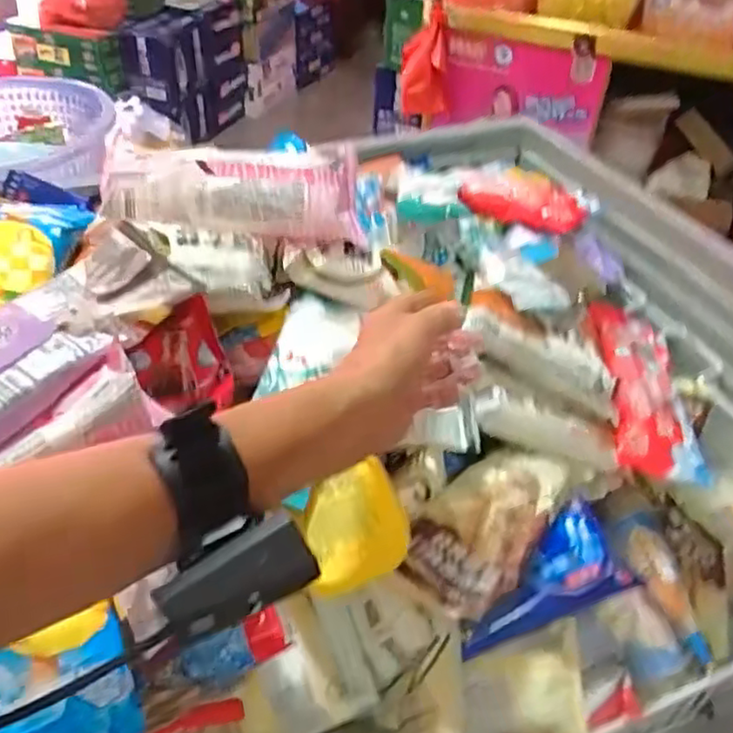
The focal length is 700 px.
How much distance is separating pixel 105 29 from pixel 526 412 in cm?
238.0

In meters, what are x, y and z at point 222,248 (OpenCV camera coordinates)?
(-0.103, -0.084, 0.495)

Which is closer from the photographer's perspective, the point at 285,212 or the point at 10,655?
the point at 10,655

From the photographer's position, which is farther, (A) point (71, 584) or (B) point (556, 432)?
(B) point (556, 432)

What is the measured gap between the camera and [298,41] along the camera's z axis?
2.673 meters

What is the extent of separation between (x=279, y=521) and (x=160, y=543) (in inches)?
2.09

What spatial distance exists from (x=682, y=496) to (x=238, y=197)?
41.1cm

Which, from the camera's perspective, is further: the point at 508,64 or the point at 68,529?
the point at 508,64

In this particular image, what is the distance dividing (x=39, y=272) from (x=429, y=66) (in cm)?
165.5

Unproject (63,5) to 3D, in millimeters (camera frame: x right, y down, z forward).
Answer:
(-996, -1185, 2283)

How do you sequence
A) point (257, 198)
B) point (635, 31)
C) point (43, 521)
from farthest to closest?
point (635, 31), point (257, 198), point (43, 521)

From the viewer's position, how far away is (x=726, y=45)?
164.7 centimetres

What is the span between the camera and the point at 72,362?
0.406 meters

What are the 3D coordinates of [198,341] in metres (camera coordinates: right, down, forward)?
(-0.113, -0.017, 0.470)

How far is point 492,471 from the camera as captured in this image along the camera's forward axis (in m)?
0.522

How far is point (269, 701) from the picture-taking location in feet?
1.320

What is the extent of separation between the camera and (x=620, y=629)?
1.702ft

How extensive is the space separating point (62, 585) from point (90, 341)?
6.79 inches

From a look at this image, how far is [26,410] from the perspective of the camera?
38.5 centimetres

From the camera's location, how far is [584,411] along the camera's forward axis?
548mm

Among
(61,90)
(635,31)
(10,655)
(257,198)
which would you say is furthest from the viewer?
(635,31)

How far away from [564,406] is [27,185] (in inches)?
17.69

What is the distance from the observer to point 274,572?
0.309 meters
